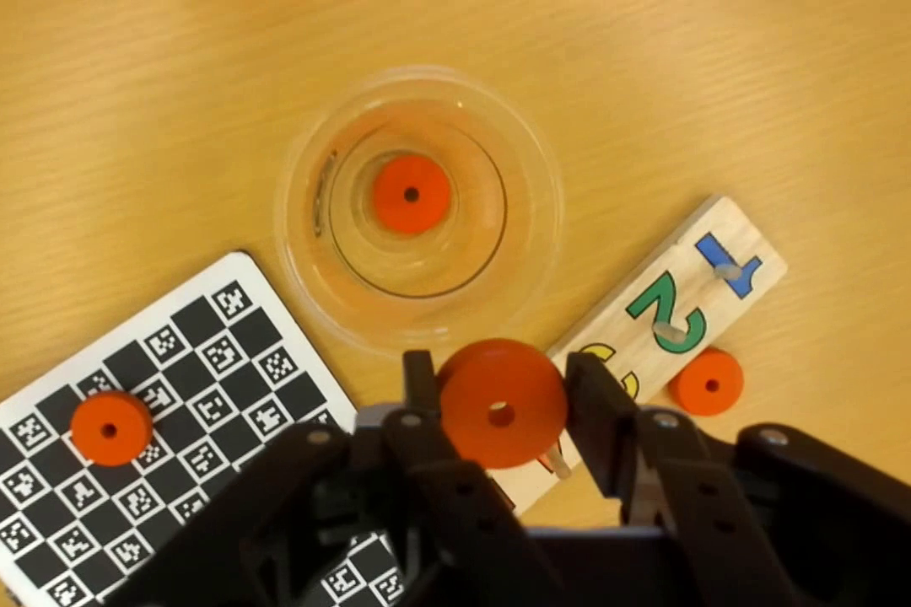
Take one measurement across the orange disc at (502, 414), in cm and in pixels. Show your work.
Real size ≈ 3.6 cm
Edges: (502, 470), (503, 339)
Apparent size = √((503 - 502)² + (470 - 339)²) = 131 px
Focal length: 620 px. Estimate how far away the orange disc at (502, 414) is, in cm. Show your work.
Depth = focal length × real size / apparent size = 620 × 3.6 / 131 = 17.0 cm
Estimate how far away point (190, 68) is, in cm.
28.8
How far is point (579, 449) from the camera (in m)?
0.157
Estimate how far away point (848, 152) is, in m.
0.309
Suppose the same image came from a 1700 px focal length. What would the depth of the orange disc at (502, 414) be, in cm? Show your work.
Depth = focal length × real size / apparent size = 1700 × 3.6 / 131 = 46.7 cm
